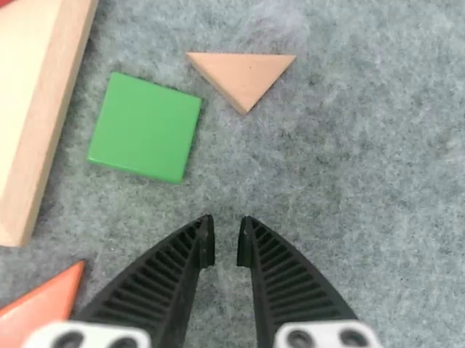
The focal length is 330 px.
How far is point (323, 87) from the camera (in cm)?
15.0
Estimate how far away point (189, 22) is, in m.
0.14
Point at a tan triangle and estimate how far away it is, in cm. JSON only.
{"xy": [243, 73], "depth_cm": 13.3}
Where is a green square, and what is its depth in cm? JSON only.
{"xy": [145, 127], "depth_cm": 12.0}
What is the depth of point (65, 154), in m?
0.12
